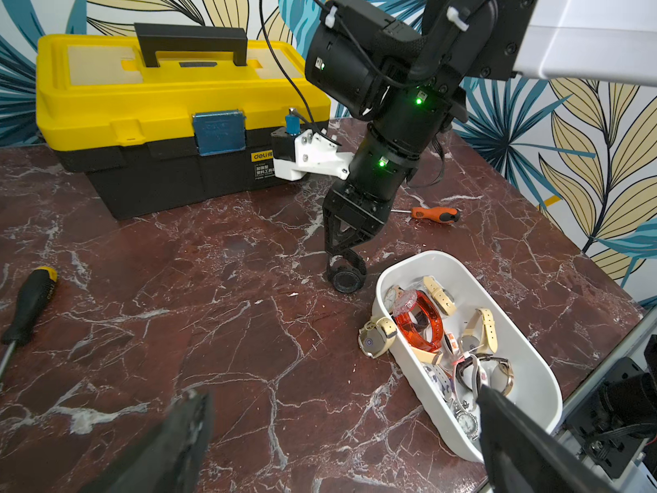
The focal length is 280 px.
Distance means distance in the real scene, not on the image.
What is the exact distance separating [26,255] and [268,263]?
0.308 meters

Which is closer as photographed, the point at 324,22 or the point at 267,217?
the point at 324,22

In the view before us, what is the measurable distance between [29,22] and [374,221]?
569mm

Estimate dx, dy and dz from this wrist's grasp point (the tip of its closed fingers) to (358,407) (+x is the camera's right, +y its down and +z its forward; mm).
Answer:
(33, 136, 244)

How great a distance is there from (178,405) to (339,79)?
35.2cm

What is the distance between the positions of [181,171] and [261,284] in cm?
19.3

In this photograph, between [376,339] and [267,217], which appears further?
[267,217]

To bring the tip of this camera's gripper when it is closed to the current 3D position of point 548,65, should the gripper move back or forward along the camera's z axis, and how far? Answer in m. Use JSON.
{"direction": "forward", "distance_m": 0.073}

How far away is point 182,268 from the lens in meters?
0.408

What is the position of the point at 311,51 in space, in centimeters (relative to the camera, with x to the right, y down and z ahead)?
(-1.3, -15.0, 22.8)

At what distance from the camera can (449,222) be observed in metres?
0.550

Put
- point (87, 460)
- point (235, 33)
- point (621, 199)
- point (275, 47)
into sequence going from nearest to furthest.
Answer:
point (87, 460) → point (235, 33) → point (275, 47) → point (621, 199)

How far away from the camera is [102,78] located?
333 mm

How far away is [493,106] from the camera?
2.416ft

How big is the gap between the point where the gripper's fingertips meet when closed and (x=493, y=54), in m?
0.214

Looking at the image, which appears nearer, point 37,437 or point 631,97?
point 37,437

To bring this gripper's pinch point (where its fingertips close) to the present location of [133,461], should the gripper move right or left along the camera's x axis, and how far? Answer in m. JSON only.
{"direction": "left", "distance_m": 0.051}

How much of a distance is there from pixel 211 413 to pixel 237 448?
9.81 inches

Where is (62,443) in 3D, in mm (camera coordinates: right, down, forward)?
(-257, 179, 282)

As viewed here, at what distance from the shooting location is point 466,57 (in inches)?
7.02

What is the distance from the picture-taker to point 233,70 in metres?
0.401

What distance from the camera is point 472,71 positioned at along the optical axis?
187mm

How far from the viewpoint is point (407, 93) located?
0.719ft

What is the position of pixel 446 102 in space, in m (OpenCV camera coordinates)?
(0.095, -0.107, 0.213)

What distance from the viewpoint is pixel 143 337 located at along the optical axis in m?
0.348

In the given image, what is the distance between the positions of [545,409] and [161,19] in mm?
787

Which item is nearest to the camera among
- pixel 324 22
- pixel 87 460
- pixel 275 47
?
pixel 324 22
